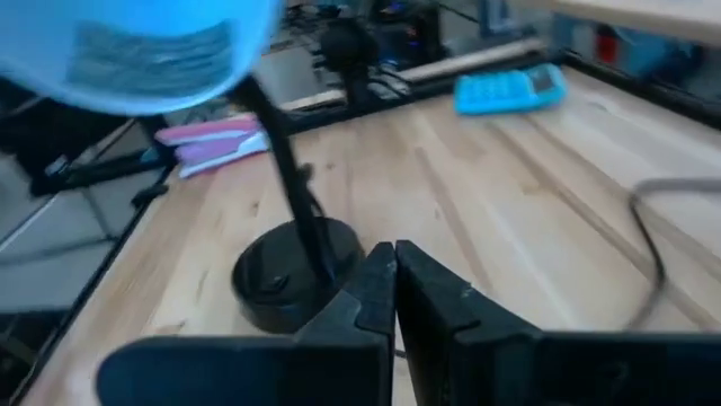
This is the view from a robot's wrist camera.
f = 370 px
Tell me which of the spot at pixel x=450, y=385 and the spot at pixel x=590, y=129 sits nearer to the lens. the spot at pixel x=450, y=385
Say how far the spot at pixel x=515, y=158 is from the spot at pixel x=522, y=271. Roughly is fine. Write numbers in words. eighteen centimetres
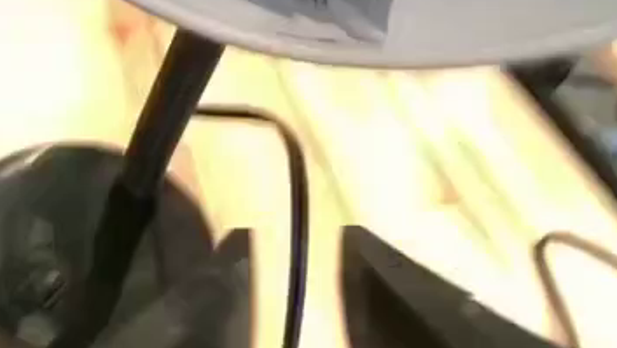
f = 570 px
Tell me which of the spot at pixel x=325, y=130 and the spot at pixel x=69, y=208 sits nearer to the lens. the spot at pixel x=69, y=208
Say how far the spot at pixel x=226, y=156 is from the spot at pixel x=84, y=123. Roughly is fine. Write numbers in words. nine centimetres
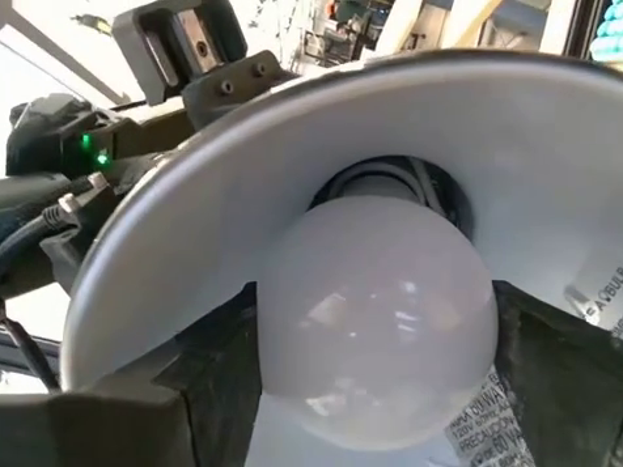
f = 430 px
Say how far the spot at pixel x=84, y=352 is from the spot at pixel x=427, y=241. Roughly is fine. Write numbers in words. eight centimetres
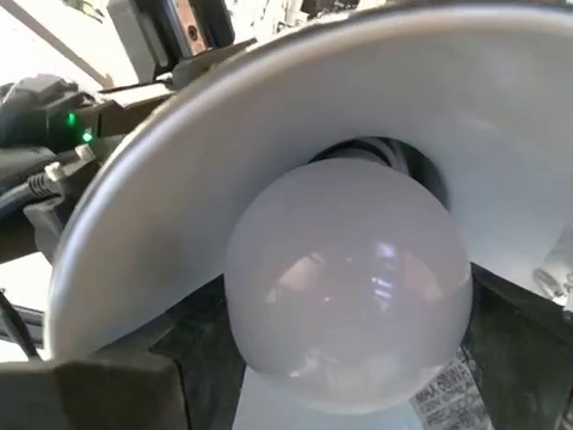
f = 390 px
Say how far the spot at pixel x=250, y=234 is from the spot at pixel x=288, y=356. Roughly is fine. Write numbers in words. three centimetres
